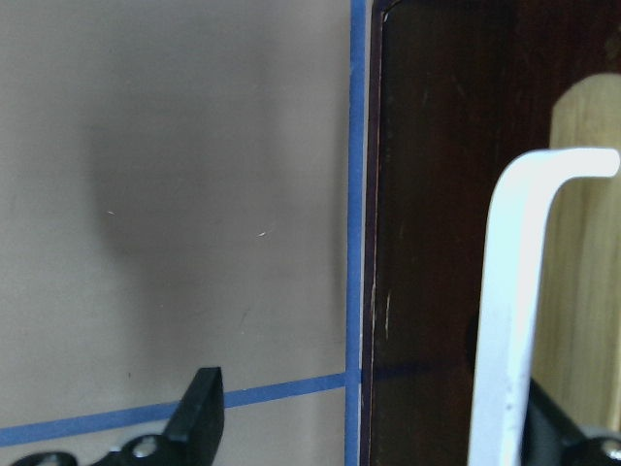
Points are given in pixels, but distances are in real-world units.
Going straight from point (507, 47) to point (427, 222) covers 9.1cm.
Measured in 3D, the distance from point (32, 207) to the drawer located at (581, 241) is 23.9cm.
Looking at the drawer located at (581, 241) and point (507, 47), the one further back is point (507, 47).
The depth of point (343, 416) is 30.3cm.
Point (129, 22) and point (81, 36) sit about 2.4cm from each other.
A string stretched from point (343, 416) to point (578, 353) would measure 19.7cm.
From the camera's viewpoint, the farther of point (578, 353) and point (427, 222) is point (427, 222).
